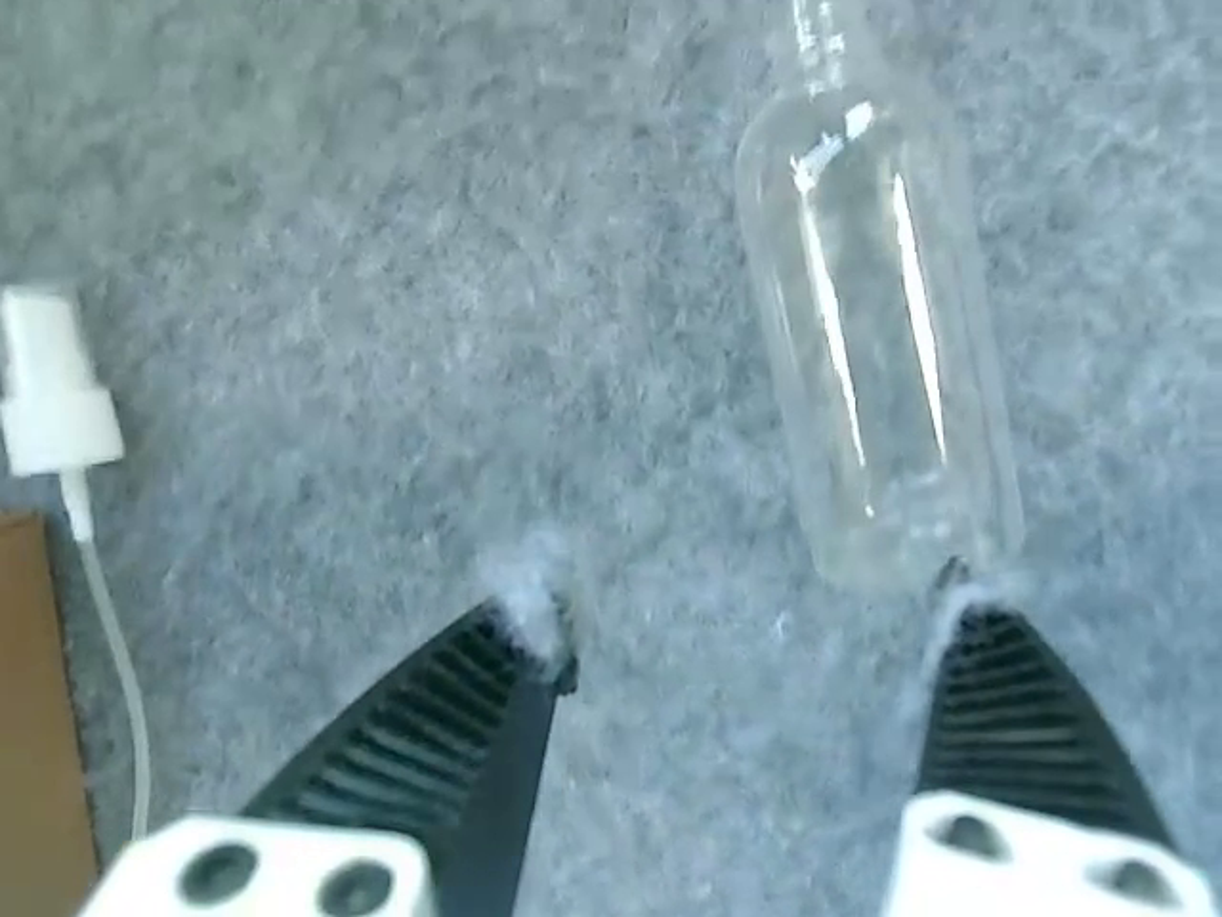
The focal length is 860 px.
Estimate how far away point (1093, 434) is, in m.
0.191
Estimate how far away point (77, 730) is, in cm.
22.3
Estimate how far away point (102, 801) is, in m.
0.227
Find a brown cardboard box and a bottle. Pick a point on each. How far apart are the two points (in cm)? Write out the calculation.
Brown cardboard box: at (48, 860), depth ≈ 20.7 cm
Bottle: at (854, 211), depth ≈ 18.5 cm
Difference in the image plane ≈ 24.0 cm
Depth difference = 20.7 - 18.5 = 2.2 cm
Straight-line distance = √(difference in the image plane² + depth difference²) = √(24.0² + 2.2²) = 24.1 cm
